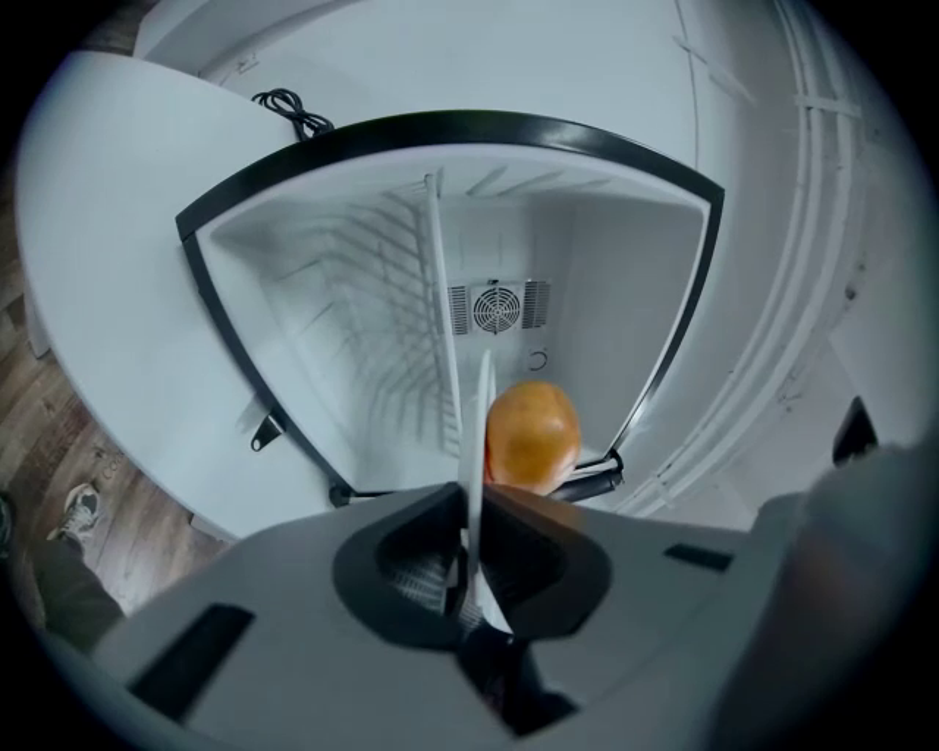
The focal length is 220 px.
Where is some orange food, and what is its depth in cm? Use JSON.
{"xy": [533, 431], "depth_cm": 14.7}
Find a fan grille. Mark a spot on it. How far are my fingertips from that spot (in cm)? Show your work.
Where the fingertips would meet: pixel (485, 477), depth: about 11.0 cm
Fan grille: pixel (496, 308), depth: about 36.2 cm
Ahead = object depth - fingertip depth = 36.2 - 11.0 = 25.2 cm
Right of the fingertips: about 3.7 cm
Down from the fingertips: about -16.7 cm
Total distance = sqrt(ahead^2 + right^2 + down^2) = sqrt(25.2^2 + 3.7^2 + (-16.7)^2) = 30.5 cm
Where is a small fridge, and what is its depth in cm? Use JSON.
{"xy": [360, 264], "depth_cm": 29.3}
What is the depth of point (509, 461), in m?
0.150
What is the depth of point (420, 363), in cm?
41.7
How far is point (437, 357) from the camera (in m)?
0.413
